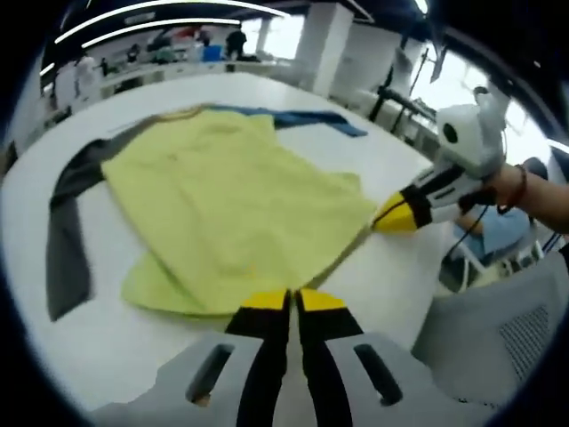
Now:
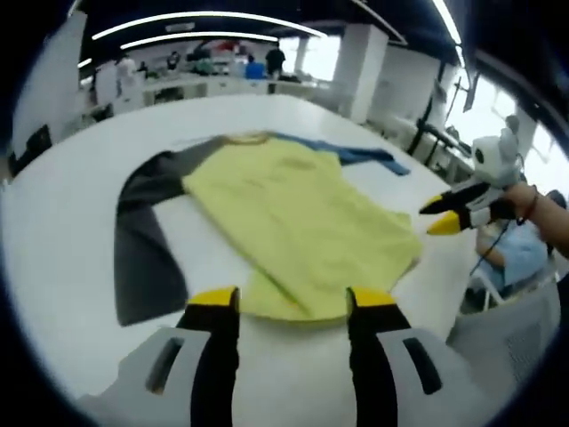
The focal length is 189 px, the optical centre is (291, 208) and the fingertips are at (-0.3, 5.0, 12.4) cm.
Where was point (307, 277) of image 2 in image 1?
[210, 262]
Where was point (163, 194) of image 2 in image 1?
[86, 184]
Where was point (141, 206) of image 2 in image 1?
[66, 200]
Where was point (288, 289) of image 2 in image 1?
[184, 275]
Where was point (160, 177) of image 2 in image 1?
[86, 167]
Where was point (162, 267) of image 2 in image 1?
[74, 260]
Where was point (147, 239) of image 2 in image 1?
[66, 233]
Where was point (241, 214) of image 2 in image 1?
[147, 192]
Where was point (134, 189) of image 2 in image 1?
[64, 184]
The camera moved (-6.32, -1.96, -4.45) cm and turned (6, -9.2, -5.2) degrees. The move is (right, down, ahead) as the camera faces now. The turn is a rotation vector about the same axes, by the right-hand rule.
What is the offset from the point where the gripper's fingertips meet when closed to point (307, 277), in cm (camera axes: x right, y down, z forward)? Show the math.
In image 1: (210, 262)
Lens distortion: too large to triangulate
Depth ≈ 18.3 cm
Right of the camera ≈ 1.6 cm
Down from the camera ≈ 7.0 cm
Offset = (right, down, depth) − fingertips = (1.6, 7.0, 18.3) − (-0.3, 5.0, 12.4) = (1.9, 2.0, 5.9) cm
Between the fingers? no
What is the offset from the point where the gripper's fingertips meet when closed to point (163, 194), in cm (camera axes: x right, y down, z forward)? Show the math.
In image 1: (86, 184)
Lens distortion: too large to triangulate
Depth ≈ 22.3 cm
Right of the camera ≈ -18.2 cm
Down from the camera ≈ -2.1 cm
Offset = (right, down, depth) − fingertips = (-18.2, -2.1, 22.3) − (-0.3, 5.0, 12.4) = (-17.9, -7.1, 9.9) cm
Between the fingers? no
